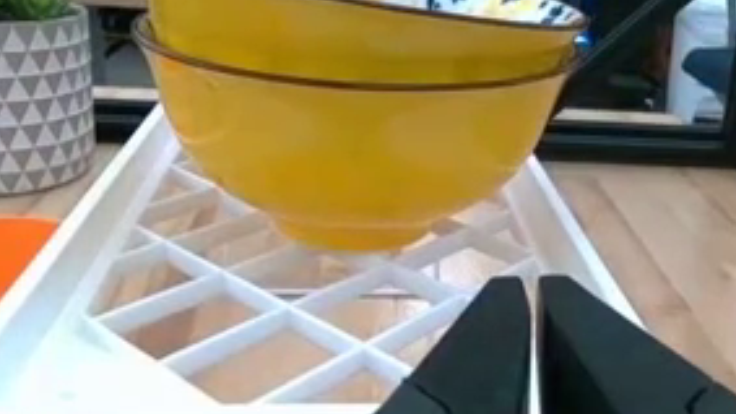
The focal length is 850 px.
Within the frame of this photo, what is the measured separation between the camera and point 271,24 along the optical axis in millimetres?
180

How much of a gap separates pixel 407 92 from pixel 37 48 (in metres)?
0.508

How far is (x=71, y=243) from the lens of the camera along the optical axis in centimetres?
21.9

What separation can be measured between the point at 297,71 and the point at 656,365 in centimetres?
12.1

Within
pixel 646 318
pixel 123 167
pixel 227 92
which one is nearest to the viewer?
pixel 227 92

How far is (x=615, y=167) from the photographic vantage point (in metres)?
0.760

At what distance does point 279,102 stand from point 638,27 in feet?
2.027

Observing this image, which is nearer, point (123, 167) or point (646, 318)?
point (123, 167)

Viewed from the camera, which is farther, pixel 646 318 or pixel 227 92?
pixel 646 318

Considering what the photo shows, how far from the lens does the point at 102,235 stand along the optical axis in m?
0.238

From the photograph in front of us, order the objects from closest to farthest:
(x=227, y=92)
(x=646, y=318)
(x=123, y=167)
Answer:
(x=227, y=92) < (x=123, y=167) < (x=646, y=318)

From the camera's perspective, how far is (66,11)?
0.650m

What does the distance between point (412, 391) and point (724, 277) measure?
0.541m

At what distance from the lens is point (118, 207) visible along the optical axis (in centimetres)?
25.4

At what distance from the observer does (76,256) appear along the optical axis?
0.220 metres

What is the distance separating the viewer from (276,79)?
0.183 meters

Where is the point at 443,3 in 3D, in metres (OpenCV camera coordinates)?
(0.026, -0.070, 0.286)

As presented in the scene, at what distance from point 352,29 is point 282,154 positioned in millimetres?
35

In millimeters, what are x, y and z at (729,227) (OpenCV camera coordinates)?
(285, 17, 637)

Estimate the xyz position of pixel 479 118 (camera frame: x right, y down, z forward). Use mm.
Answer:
(26, -21, 193)

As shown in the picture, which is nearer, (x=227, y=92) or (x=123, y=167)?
(x=227, y=92)

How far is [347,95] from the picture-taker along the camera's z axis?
0.182 m

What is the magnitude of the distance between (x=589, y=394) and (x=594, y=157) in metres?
0.731
